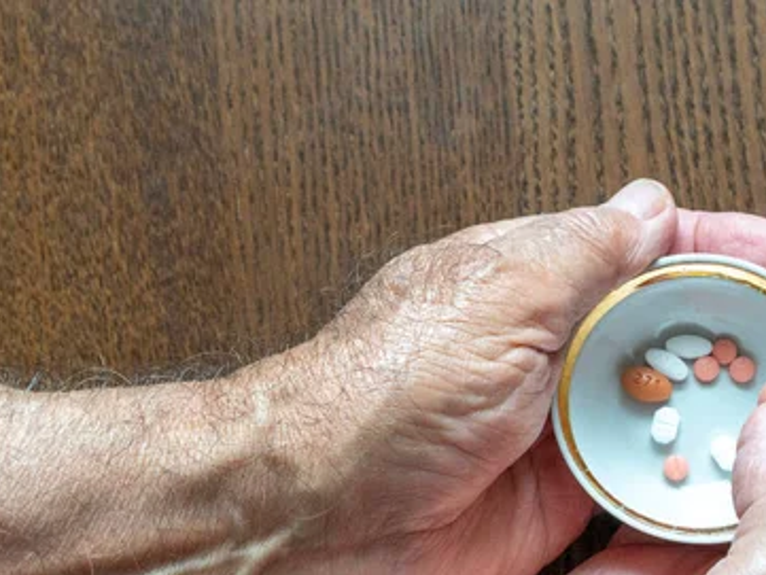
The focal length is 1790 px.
**Camera distance of the small white cup at 701,406?**
45.6 cm

**how long is the small white cup at 701,406 actually, not in the image**
7.1 cm

